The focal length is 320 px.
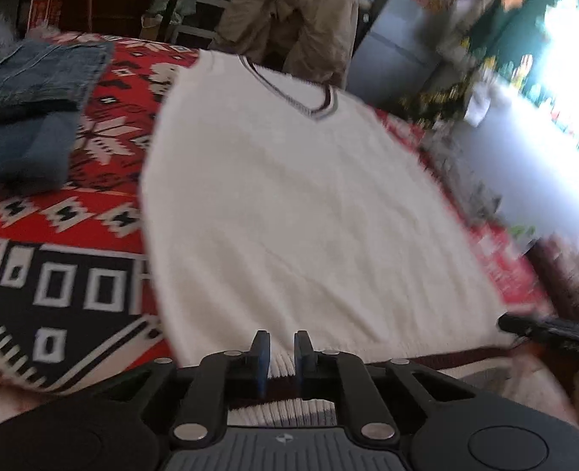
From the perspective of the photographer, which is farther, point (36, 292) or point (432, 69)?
point (432, 69)

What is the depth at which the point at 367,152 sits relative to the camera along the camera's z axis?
0.457m

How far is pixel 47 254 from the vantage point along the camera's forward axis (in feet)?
0.513

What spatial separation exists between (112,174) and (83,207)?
4.3 cm

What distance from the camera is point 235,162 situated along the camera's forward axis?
0.936 feet

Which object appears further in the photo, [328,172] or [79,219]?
[328,172]

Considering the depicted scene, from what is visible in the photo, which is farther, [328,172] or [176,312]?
[328,172]

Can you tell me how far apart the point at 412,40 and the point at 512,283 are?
1548mm

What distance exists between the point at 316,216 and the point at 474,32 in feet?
5.160

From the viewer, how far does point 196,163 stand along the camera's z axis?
258 millimetres

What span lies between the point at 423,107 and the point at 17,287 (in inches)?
70.43

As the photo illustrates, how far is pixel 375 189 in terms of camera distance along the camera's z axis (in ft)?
1.248

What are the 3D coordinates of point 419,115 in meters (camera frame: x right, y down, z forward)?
(0.696, -0.661, 1.535)

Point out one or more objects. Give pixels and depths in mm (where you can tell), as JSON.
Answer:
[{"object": "blue garment", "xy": [25, 108]}, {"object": "white V-neck knit vest", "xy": [299, 207], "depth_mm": 286}, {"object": "red patterned blanket", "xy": [30, 224], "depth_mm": 161}]

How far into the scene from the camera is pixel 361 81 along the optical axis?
1611 mm

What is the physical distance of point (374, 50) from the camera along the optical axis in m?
1.461

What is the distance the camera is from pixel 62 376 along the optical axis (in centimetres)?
12.0

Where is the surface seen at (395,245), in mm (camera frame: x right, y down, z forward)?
(111, 9, 322)
